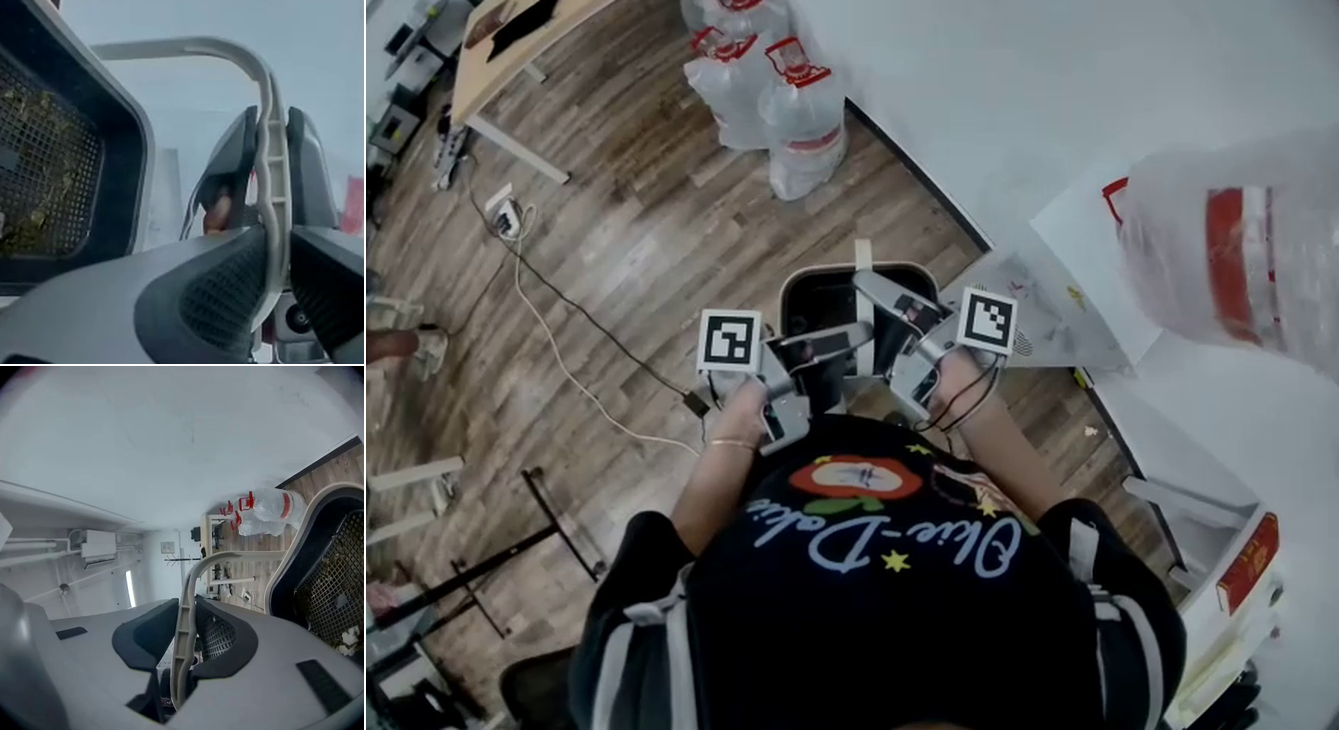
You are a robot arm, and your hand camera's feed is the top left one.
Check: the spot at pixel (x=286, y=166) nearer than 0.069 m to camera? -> No
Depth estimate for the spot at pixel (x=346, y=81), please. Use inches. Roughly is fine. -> 19 in
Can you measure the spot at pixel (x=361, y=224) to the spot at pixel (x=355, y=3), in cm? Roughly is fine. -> 62 cm
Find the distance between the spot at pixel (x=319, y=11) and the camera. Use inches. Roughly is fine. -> 17 in
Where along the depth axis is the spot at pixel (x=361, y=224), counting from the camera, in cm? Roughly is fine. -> 42 cm
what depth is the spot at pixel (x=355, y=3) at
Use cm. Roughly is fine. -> 37 cm
